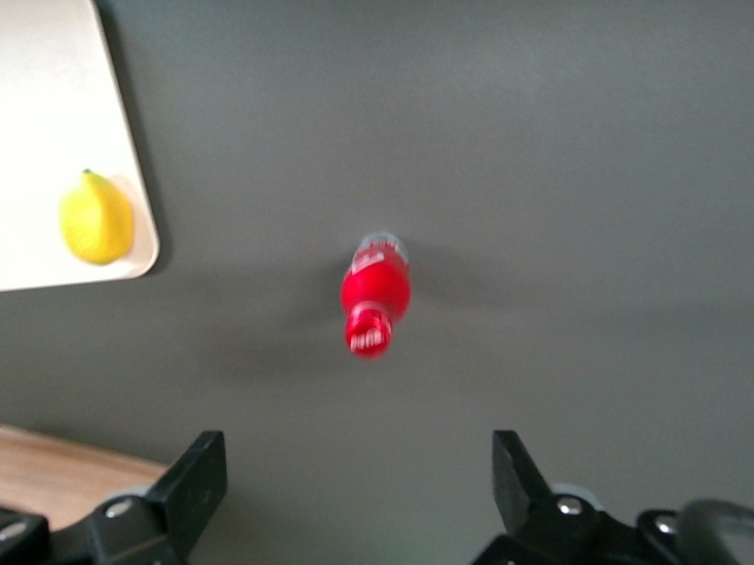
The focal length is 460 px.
(1) Do I correct left or right to get aligned with the tray at pixel (47,141)?
Solution: My answer: left.
(2) In this image, how far are the gripper's fingertips from the coke bottle at pixel (375,294) in mm?
Solution: About 144 mm straight-line.
(3) How far ahead of the fingertips is the tray at pixel (47,141), measured along the gripper's pointing direction in mm?
Solution: About 269 mm, forward only.
